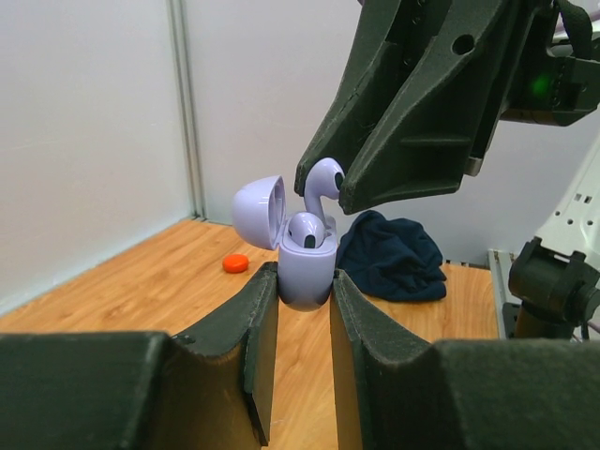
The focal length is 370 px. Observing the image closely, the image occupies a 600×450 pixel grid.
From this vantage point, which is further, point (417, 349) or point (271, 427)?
point (271, 427)

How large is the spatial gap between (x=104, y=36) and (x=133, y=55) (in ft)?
0.235

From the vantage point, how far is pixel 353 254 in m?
0.664

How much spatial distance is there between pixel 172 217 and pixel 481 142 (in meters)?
0.865

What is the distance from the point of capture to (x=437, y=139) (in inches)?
6.07

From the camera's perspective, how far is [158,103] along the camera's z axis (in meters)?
0.834

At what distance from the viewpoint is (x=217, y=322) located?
8.7 cm

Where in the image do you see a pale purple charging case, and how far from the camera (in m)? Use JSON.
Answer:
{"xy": [307, 272], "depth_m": 0.120}

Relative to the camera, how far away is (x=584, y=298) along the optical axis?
398 mm

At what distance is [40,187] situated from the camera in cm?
61.6

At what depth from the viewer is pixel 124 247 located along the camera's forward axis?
78.9 centimetres

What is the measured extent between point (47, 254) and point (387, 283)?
597mm

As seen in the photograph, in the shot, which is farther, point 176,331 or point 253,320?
point 176,331

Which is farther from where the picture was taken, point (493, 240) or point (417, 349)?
point (493, 240)

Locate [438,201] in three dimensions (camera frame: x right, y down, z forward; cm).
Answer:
(28.0, -5.8, 77.4)

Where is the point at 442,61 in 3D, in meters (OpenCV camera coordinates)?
(0.053, -0.065, 0.140)

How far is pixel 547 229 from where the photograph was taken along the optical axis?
0.432 metres

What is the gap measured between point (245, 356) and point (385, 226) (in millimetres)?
611
